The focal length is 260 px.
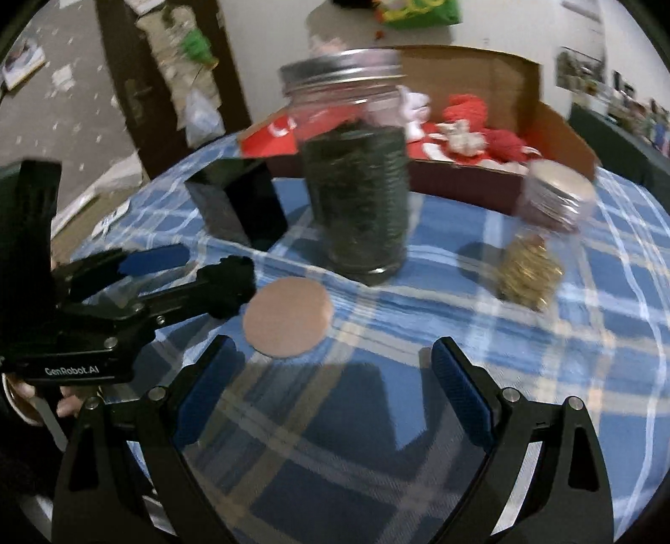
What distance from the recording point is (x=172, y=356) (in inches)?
5.58

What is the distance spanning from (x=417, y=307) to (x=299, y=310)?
0.215ft

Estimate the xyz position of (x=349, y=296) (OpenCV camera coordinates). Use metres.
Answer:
(0.008, 0.014, 0.151)

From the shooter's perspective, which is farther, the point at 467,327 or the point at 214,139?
the point at 214,139

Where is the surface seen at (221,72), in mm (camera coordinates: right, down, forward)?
(-678, -1198, 1114)

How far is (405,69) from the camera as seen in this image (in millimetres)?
316

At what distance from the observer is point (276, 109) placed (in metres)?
1.35

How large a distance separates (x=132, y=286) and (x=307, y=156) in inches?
8.34

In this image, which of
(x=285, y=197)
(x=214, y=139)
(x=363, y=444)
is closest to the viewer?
(x=363, y=444)

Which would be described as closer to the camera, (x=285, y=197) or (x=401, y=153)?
(x=401, y=153)

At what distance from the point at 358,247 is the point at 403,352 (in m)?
0.06

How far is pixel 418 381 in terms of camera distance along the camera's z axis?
113mm

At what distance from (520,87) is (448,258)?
348 millimetres

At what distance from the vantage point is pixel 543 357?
9.9 cm

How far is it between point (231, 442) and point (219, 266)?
0.10 meters

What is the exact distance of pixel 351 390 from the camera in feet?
0.38

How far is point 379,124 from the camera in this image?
0.312 ft

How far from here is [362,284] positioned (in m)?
0.15

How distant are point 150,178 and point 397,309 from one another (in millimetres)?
1353

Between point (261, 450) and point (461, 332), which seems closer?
point (261, 450)

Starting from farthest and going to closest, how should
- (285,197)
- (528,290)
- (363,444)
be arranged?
(285,197)
(528,290)
(363,444)

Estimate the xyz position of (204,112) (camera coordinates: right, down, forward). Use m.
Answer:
(-0.658, -0.804, 1.015)

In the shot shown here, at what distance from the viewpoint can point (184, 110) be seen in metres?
0.98
